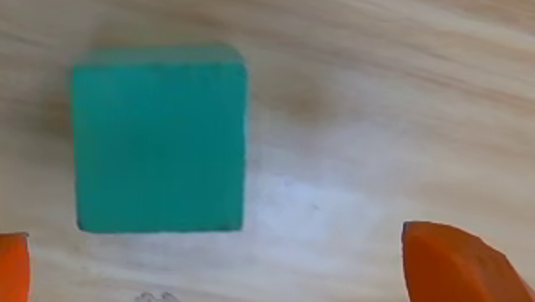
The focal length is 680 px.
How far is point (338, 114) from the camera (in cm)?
19.5
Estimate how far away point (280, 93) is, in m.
0.19
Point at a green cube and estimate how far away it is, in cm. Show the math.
Location: (160, 139)
Opposite edges: (74, 138), (246, 138)
Size in the image = 246 − 74 = 172 px
True size ≈ 3.9 cm
Distance = focal length × true size / size in the image = 680 × 3.9 / 172 = 15.4 cm
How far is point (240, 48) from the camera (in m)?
0.19
